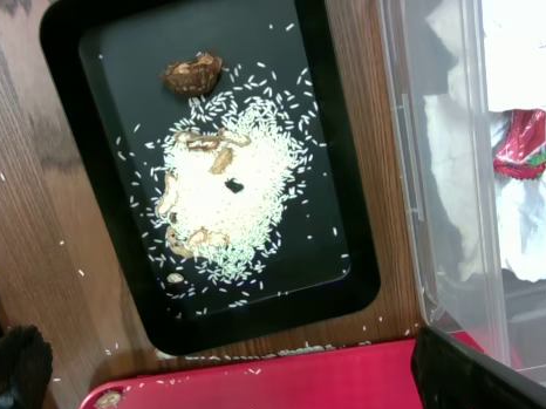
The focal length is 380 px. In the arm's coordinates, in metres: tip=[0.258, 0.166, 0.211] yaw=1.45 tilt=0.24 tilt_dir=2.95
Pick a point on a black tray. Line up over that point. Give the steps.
Black tray: pixel (111, 42)
Where the gripper would land: (226, 196)
Offset right in the image ≈ -0.086 m
Offset up in the image ≈ 0.117 m
Image right, in the arm's axes = (cos(yaw), sin(yaw)) = (cos(1.45), sin(1.45)) = (0.121, 0.993)
Image up, in the arm's axes = (-sin(yaw), cos(yaw)) = (-0.993, 0.121)
Move = offset right × image right + offset up × image up = -0.086 × (0.121, 0.993) + 0.117 × (-0.993, 0.121) = (-0.127, -0.071) m
Goal = tip + move = (0.258, 0.166) + (-0.127, -0.071) = (0.131, 0.095) m
Length of the move = √((-0.127)² + (-0.071)²) = 0.145 m
Already lined up (within 0.02 m)? 0.145 ≥ 0.02, so no
